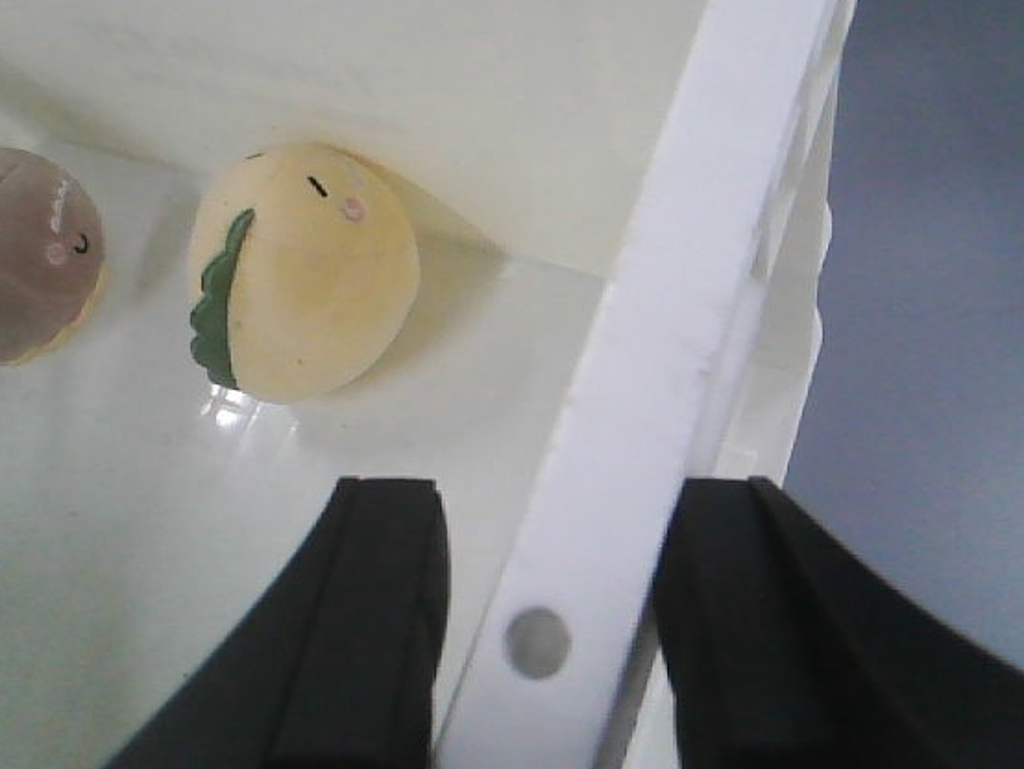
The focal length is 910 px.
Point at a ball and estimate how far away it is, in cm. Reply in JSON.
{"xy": [26, 254], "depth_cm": 36.9}
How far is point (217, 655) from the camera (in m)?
0.079
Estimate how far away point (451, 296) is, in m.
0.342
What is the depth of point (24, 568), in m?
0.351
